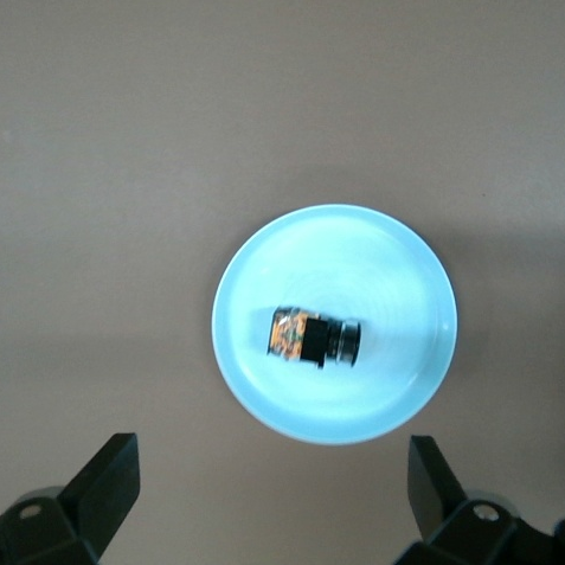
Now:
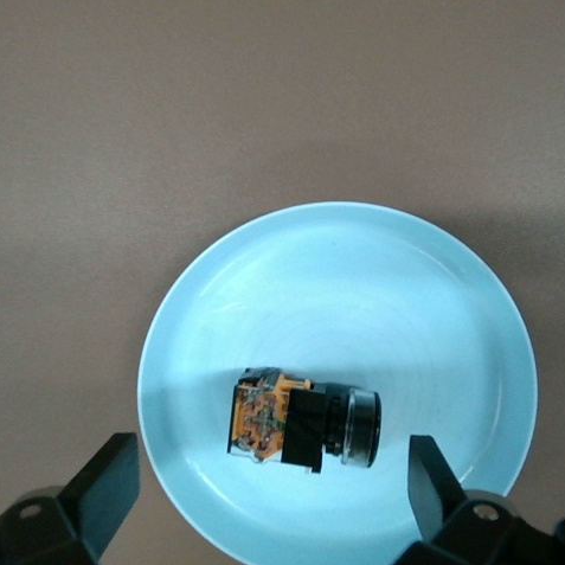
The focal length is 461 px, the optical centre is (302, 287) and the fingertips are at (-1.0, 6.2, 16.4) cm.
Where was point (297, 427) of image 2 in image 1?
[310, 340]
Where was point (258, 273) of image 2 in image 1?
[289, 247]
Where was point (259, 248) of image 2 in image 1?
[291, 231]
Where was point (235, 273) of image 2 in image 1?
[274, 246]
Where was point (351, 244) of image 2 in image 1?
[348, 232]
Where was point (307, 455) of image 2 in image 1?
[315, 356]
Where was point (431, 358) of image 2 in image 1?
[395, 305]
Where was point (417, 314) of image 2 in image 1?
[387, 277]
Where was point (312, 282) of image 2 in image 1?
[322, 254]
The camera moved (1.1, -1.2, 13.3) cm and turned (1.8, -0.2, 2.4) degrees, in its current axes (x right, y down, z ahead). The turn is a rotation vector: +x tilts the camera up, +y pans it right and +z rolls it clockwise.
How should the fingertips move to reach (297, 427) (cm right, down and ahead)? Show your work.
In image 1: (310, 340)
Lens distortion: small
Corrected for the turn = (310, 340) rotated by (-1.8, 0.2, -2.4) degrees = (314, 354)
Shift in y = 354 − 427 = -73 px
Pixels from centre = 354 − 287 = 67 px
Depth = (focal length × move down − pixels from centre × move ahead) ÷ shift = (461 × (-1.2) − 67 × 13.3) ÷ (-73) = (-553.2 − 891.1) ÷ (-73) = -1444.3 ÷ (-73) = 19.8 cm
Right of the camera = (x − centre x) × depth ÷ focal length = (297 − 302) × 19.8 ÷ 461 = -0.2 cm
Down from the camera = (y − centre y) × depth ÷ focal length = (427 − 287) × 19.8 ÷ 461 = 6.0 cm
Offset = (right, down, depth) − fingertips = (-0.2, 6.0, 19.8) − (-1.0, 6.2, 16.4) = (0.8, -0.2, 3.4) cm
If I closed now, would that point be between the fingertips? no
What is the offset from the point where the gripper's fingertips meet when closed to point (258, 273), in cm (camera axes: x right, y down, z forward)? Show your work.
In image 1: (289, 247)
Lens distortion: small
Corrected for the turn = (289, 247) rotated by (-1.8, 0.2, -2.4) degrees = (289, 262)
Shift in x = 289 − 258 = 31 px
Pixels from centre = 289 − 302 = -13 px
Depth = (focal length × move right − pixels from centre × move ahead) ÷ shift = (461 × 1.1 − (-13) × 13.3) ÷ 31 = (507.1 − (-172.9)) ÷ 31 = 680 ÷ 31 = 21.9 cm
Right of the camera = (x − centre x) × depth ÷ focal length = (258 − 302) × 21.9 ÷ 461 = -2.1 cm
Down from the camera = (y − centre y) × depth ÷ focal length = (273 − 287) × 21.9 ÷ 461 = -0.7 cm
Offset = (right, down, depth) − fingertips = (-2.1, -0.7, 21.9) − (-1.0, 6.2, 16.4) = (-1.1, -6.9, 5.5) cm
If I closed now, would that point be between the fingertips? no
